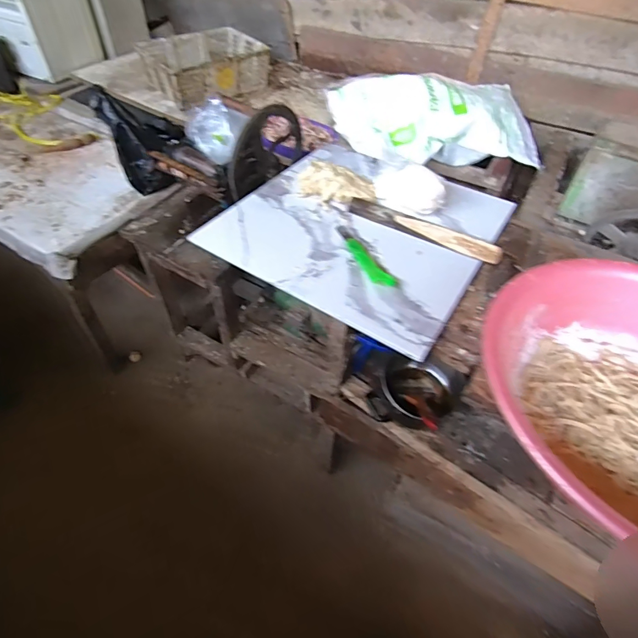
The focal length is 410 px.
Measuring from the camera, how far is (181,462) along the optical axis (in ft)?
4.65

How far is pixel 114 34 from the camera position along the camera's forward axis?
1756 mm

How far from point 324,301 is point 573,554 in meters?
0.68

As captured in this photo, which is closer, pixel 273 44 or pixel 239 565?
pixel 239 565

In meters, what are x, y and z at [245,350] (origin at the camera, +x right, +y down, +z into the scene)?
(-0.220, 0.087, 1.267)

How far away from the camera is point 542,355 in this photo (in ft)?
2.06

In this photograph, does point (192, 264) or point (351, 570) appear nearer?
point (192, 264)

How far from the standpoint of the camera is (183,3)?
1.96 m

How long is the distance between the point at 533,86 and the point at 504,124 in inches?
19.35

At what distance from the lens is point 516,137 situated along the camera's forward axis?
51.58 inches

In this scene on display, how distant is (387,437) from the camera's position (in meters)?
0.99

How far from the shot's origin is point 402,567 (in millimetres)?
1240

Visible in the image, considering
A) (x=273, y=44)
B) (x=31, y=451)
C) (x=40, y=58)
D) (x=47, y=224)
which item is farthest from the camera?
(x=273, y=44)

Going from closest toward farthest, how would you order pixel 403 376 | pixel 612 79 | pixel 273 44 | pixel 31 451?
pixel 403 376 < pixel 31 451 < pixel 612 79 < pixel 273 44

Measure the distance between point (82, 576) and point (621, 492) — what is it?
1.29 metres

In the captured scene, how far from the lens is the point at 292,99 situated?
5.409 feet

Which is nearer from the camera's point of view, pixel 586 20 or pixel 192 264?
pixel 192 264

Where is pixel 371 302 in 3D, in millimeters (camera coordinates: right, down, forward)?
(88, -32, 691)

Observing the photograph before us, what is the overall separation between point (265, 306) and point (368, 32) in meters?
1.37

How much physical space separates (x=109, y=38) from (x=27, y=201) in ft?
3.50

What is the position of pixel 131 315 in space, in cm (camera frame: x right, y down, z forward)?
(-85.0, -2.6, 189.9)

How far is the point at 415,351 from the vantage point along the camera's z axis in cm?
63.5

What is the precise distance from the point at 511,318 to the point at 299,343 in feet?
2.45
